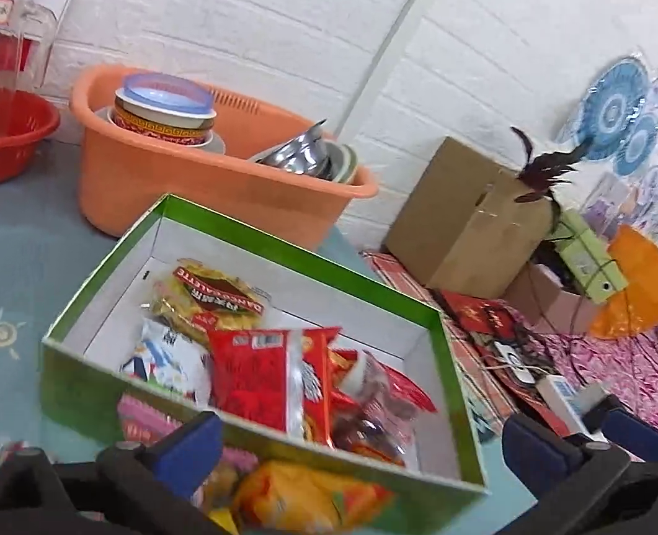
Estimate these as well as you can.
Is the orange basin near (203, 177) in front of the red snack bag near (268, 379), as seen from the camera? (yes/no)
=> no
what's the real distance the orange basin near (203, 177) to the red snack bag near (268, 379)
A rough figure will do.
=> 19 cm
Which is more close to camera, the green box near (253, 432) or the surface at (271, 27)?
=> the green box near (253, 432)
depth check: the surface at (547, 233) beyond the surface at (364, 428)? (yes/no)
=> yes
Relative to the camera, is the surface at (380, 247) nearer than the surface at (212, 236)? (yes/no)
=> no
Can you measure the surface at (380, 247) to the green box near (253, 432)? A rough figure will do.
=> 72 cm
